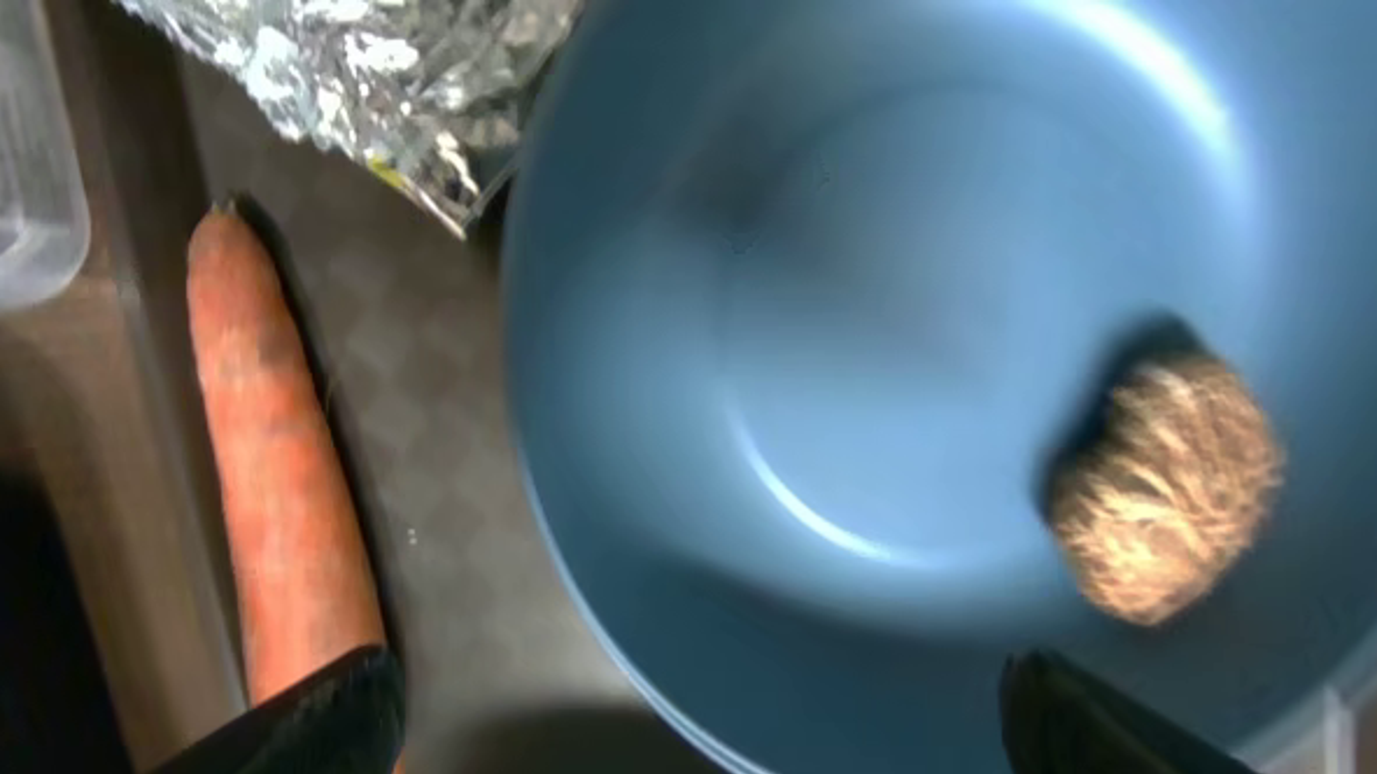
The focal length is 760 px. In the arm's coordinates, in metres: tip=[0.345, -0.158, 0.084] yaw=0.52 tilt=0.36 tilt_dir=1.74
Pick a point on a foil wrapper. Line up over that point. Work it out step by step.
Foil wrapper: at (390, 80)
Going straight down, the gripper lands at: (665, 544)
Error right in the image ≈ -0.055 m
Error up in the image ≈ 0.094 m
Image right, in the arm's axes = (cos(yaw), sin(yaw)) = (cos(0.52), sin(0.52)) = (0.868, 0.497)
Image up, in the arm's axes = (-sin(yaw), cos(yaw)) = (-0.497, 0.868)
Move = error right · image right + error up · image up = -0.055 · (0.868, 0.497) + 0.094 · (-0.497, 0.868) = (-0.094, 0.054) m
New position = tip + move = (0.345, -0.158) + (-0.094, 0.054) = (0.251, -0.104) m
Length of the move = √((-0.094)² + 0.054²) = 0.108 m
Lined up before the move (within 0.02 m)? 0.108 ≥ 0.02, so no
